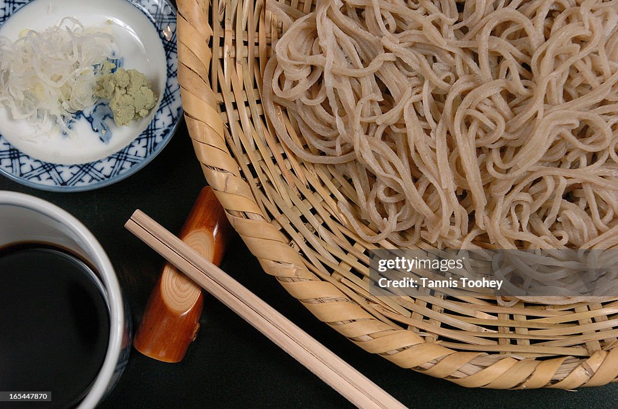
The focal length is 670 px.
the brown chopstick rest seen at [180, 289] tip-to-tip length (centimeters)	5.6
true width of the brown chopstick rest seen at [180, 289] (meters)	0.015
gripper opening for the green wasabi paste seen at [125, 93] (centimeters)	1.7
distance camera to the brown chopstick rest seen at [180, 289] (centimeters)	21.6
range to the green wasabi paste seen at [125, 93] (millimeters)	243
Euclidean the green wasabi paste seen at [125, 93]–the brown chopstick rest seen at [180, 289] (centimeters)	7.7
